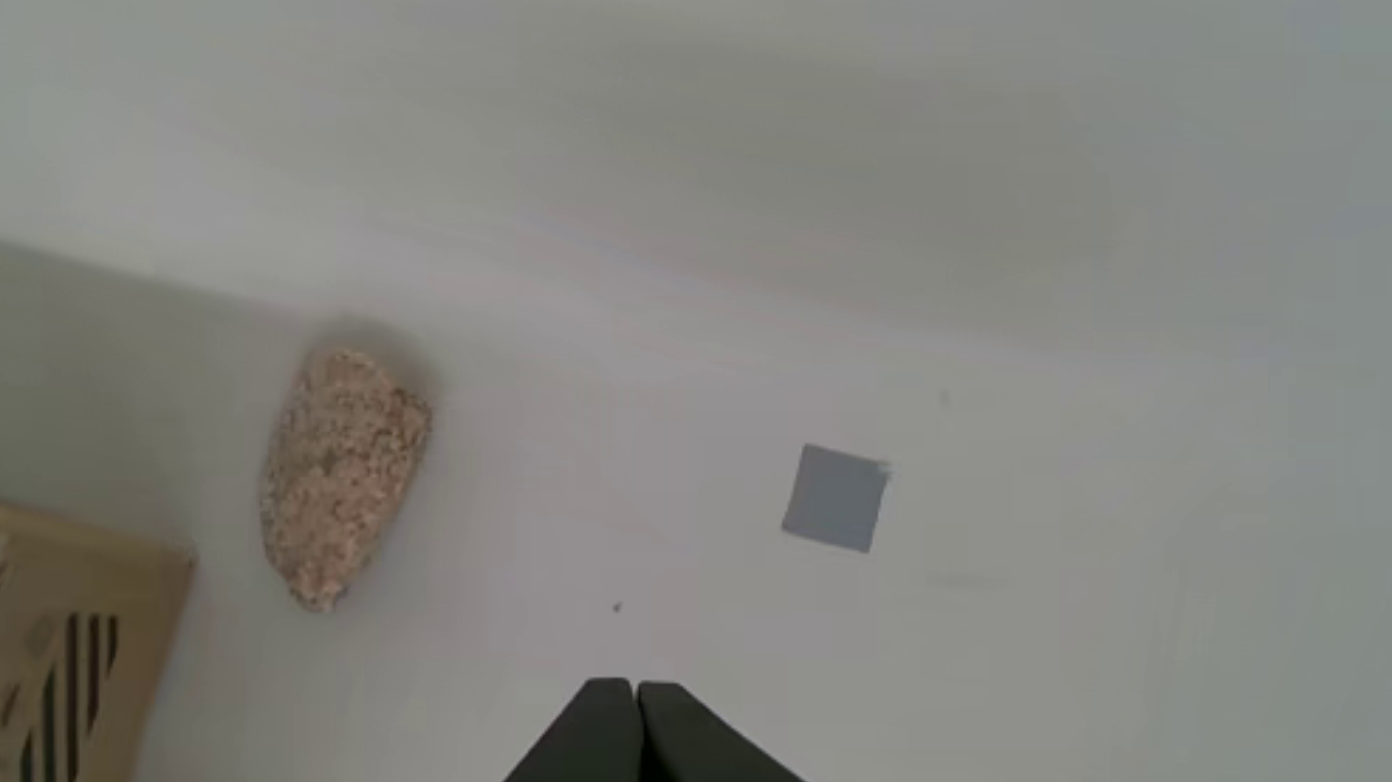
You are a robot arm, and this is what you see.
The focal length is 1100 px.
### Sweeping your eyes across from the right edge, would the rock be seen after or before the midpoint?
After

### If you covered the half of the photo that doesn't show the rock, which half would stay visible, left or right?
Left

